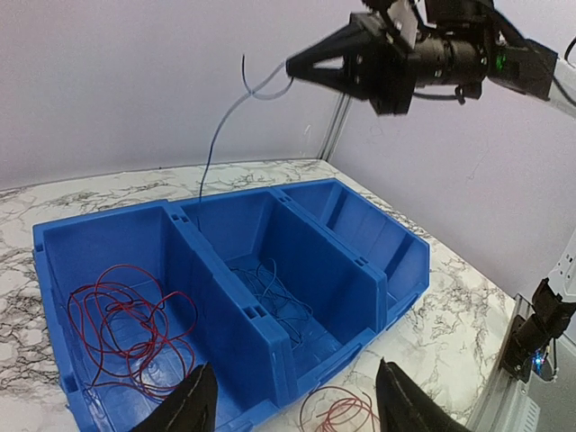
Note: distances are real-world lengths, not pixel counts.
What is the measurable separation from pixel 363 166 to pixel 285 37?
451 millimetres

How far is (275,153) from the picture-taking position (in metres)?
0.86

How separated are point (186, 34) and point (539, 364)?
942 mm

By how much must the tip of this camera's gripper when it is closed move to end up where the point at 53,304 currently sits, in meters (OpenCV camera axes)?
(-0.176, 0.007, 0.075)

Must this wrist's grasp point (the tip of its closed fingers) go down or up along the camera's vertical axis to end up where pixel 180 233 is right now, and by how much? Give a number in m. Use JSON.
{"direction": "up", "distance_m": 0.042}

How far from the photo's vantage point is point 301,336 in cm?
35.9

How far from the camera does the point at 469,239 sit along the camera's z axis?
0.71 m

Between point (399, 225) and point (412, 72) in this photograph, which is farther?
point (399, 225)

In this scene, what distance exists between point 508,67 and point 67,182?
690 mm

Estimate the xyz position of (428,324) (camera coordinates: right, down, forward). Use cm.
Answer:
(21.9, 16.5, 44.1)

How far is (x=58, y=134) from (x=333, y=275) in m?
0.55

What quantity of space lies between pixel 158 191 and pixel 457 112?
725 millimetres

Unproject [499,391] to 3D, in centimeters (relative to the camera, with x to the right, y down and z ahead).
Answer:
(32.2, 26.4, 34.7)

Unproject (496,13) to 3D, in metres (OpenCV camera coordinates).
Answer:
(0.203, -0.209, 0.207)

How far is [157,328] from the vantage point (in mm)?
298

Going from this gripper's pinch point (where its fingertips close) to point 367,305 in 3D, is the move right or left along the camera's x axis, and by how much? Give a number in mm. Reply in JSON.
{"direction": "right", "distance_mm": 82}

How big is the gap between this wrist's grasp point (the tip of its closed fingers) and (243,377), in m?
0.18

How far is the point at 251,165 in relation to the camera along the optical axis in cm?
75.1

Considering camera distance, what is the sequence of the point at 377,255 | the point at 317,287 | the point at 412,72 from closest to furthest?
the point at 412,72, the point at 317,287, the point at 377,255

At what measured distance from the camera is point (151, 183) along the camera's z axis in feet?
1.80

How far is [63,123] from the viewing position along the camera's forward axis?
1.418ft

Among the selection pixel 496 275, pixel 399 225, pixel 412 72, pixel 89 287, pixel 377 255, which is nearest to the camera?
pixel 412 72

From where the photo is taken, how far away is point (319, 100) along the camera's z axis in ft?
2.76

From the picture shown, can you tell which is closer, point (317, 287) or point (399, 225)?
point (317, 287)

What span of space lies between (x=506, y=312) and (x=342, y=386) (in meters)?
0.46

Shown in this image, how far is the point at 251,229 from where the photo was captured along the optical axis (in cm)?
43.3

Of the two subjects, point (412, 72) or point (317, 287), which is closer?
point (412, 72)
